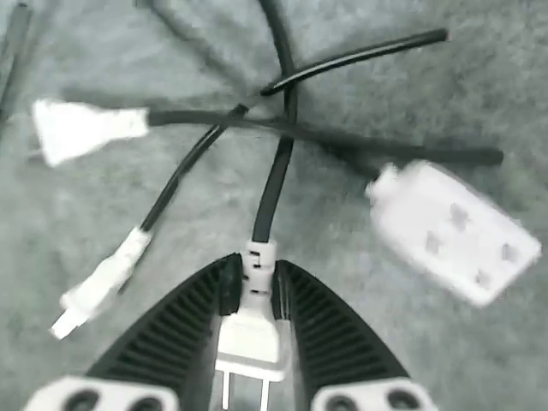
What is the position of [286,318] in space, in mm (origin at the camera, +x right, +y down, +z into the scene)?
(1, 34, 116)

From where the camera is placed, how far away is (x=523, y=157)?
13.7 centimetres

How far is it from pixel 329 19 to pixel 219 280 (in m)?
0.093

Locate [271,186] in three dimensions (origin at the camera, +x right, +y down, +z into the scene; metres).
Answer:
(-0.004, -0.007, 0.136)

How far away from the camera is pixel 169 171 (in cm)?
14.8

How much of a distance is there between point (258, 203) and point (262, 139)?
2.4 centimetres

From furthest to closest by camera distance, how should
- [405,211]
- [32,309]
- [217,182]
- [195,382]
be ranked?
[32,309] > [217,182] > [405,211] > [195,382]

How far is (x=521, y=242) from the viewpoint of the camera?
0.124m

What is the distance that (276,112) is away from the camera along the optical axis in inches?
5.50

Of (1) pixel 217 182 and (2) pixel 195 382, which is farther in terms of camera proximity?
(1) pixel 217 182

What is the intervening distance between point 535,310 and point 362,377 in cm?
10.5

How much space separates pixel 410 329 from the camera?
156 millimetres

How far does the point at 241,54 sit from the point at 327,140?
0.140ft

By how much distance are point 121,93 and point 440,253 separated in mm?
126

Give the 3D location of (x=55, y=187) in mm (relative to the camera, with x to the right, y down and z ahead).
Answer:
(-90, -7, 154)

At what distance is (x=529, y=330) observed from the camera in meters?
0.151

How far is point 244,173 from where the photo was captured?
146mm

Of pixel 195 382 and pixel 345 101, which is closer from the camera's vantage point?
pixel 195 382

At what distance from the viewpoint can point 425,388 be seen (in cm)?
16.1

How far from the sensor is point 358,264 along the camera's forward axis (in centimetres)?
15.1

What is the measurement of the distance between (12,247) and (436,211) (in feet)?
0.549

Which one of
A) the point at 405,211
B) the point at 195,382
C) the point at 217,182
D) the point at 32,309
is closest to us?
the point at 195,382
